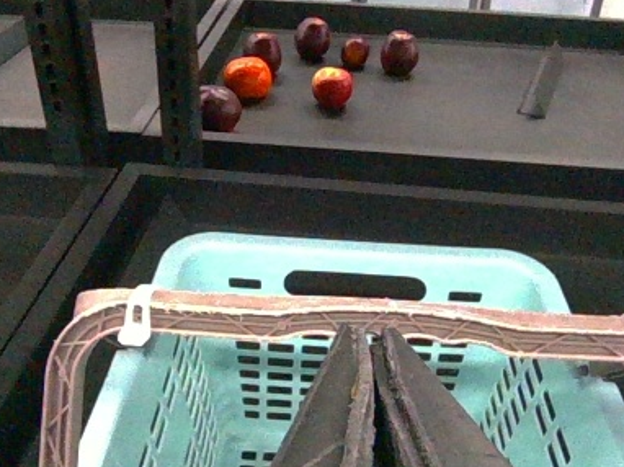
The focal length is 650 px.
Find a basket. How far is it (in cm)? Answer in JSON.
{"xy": [193, 413], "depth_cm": 46.5}
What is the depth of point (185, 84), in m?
0.782
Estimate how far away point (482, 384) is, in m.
0.497
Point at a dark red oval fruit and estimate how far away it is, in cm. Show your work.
Location: (312, 38)
Endpoints: (312, 17), (312, 61)
Size in the image = 61 - 17 = 44 px
Physical size: about 9.7 cm
Distance = focal length * physical size / size in the image = 650 * 9.7 / 44 = 143.3 cm
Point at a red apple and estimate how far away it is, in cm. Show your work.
Location: (330, 84)
Endpoints: (332, 67), (332, 110)
Size in the image = 110 - 67 = 43 px
Physical size: about 8.0 cm
Distance = focal length * physical size / size in the image = 650 * 8.0 / 43 = 120.9 cm
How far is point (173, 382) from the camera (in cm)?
42.6
